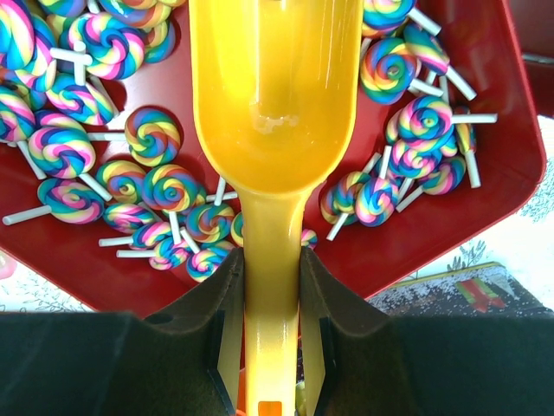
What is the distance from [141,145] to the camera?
158 millimetres

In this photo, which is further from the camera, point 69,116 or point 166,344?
point 69,116

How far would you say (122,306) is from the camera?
0.499 ft

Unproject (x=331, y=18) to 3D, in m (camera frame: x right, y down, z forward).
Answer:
(0.018, -0.065, 0.113)

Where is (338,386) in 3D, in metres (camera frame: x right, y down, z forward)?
(0.011, 0.032, 0.061)

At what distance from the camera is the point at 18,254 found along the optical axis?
4.89 inches

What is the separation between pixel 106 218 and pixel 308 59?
12.0 centimetres

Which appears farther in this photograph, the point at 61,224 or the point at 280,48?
the point at 61,224

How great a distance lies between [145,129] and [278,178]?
0.073 meters

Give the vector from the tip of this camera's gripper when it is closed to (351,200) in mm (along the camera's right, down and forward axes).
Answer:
(40, -25, 26)

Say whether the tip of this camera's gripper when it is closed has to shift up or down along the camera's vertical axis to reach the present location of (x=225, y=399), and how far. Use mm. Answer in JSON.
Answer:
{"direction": "down", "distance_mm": 24}

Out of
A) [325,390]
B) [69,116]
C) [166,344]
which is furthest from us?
[69,116]

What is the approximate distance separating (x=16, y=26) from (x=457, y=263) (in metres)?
0.265

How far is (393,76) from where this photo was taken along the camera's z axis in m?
0.147

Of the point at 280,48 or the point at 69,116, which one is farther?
the point at 69,116

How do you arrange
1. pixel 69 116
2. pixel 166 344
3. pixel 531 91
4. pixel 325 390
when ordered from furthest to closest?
pixel 69 116, pixel 531 91, pixel 325 390, pixel 166 344

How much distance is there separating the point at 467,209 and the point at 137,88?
0.159m

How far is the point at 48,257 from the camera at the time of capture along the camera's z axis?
13.4 centimetres

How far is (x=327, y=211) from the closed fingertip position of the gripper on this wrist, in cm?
5.1

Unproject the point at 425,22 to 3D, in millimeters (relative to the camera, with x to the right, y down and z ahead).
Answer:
(60, -76, 136)

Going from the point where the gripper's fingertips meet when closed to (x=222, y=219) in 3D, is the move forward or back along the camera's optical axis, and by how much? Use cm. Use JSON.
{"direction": "forward", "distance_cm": 3.1}

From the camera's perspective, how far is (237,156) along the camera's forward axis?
0.125 metres

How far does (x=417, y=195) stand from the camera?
7.02 inches

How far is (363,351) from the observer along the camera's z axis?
0.046m

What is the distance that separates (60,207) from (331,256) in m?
0.133

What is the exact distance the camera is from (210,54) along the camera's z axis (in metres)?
0.116

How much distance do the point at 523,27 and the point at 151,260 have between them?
0.194m
